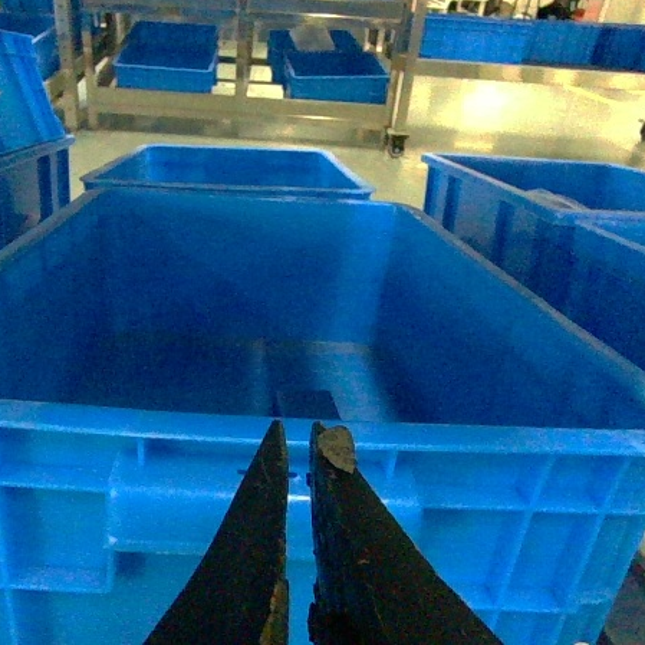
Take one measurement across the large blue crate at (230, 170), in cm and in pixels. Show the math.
Actual size ≈ 31.7 cm
Endpoints: (106, 166), (355, 175)
Size in the image = √((355 − 106)² + (175 − 166)²) = 249 px
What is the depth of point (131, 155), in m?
0.848
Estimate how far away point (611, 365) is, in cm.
24.9
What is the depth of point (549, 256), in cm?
58.8
